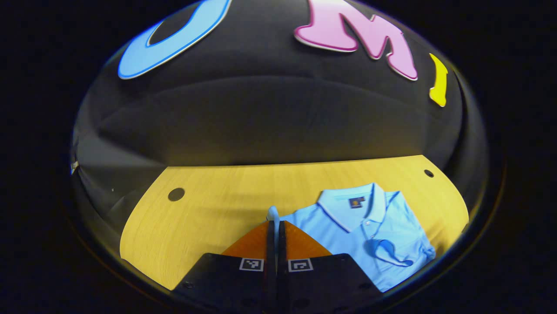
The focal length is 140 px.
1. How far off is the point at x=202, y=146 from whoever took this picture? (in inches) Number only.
11.5
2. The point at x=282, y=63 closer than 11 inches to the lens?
Yep.
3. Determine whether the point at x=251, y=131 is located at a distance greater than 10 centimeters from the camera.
Yep.
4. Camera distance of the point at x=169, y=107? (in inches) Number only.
7.8
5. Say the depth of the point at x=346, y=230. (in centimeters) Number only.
19.8
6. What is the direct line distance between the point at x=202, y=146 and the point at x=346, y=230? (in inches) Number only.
14.2
